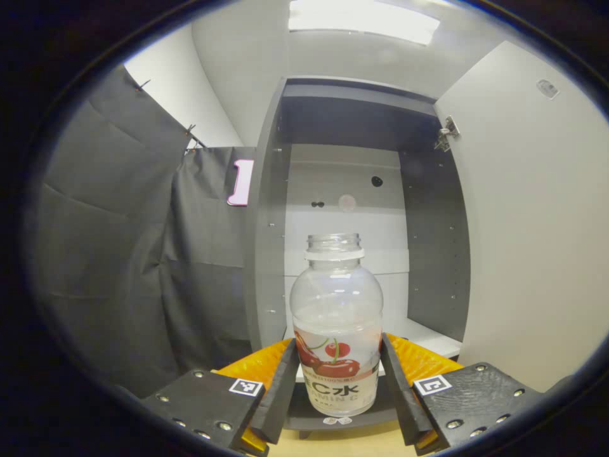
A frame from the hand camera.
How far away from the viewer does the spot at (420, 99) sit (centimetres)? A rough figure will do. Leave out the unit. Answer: 36
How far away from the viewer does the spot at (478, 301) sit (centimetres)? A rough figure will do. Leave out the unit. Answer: 24
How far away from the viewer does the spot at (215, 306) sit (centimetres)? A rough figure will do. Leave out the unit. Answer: 81
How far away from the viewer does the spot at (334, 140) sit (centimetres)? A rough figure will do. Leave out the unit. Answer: 59
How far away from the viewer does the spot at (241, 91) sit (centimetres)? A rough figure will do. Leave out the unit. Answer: 182
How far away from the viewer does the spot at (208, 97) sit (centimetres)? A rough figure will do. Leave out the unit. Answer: 167
